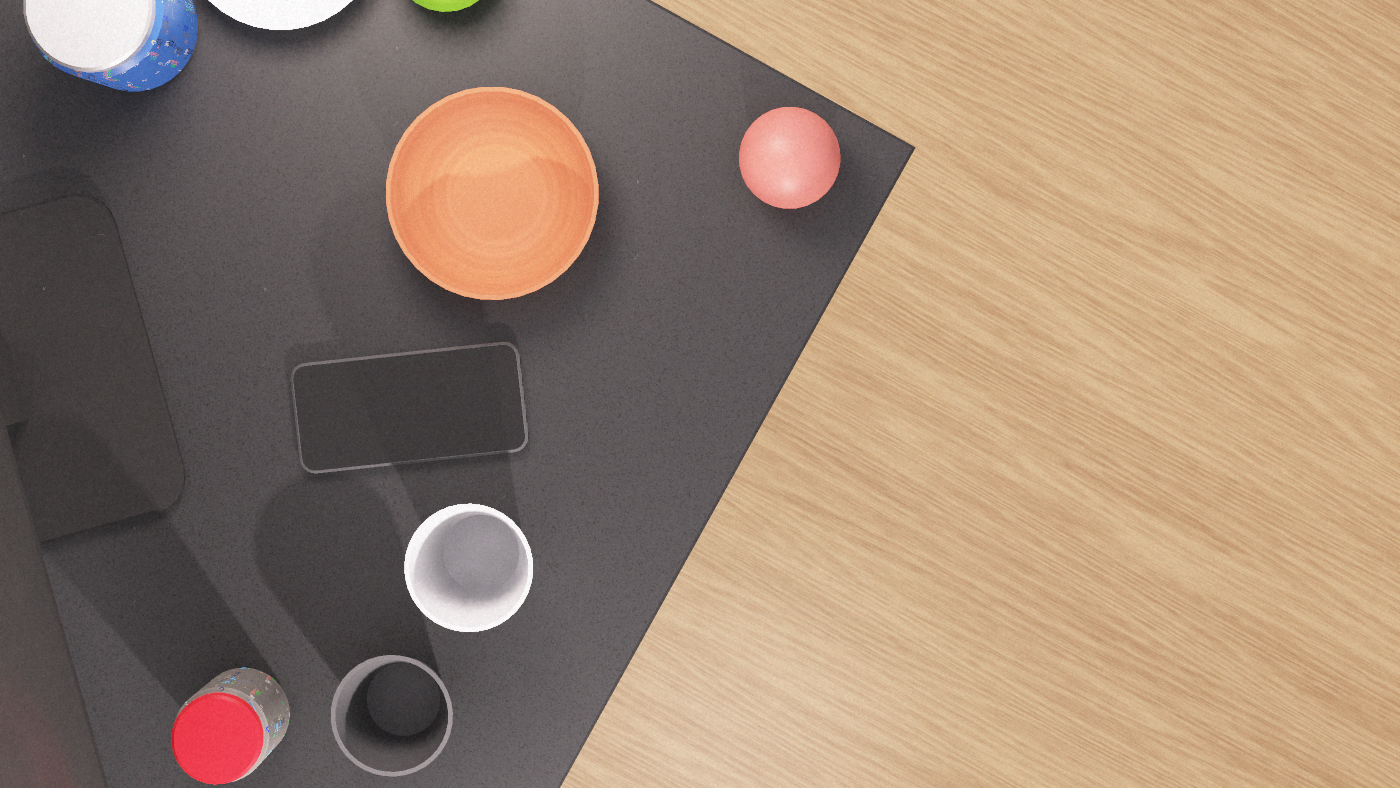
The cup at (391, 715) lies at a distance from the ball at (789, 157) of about 0.5 meters.
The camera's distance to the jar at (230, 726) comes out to 1.8 meters.
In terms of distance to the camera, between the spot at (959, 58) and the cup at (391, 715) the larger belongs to the spot at (959, 58).
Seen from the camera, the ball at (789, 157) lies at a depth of 1.8 meters.
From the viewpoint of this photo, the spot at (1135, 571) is 2.8 meters away.
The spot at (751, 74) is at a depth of 1.9 meters.
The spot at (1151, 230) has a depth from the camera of 2.8 meters.
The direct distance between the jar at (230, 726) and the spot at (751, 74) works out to 0.5 meters.
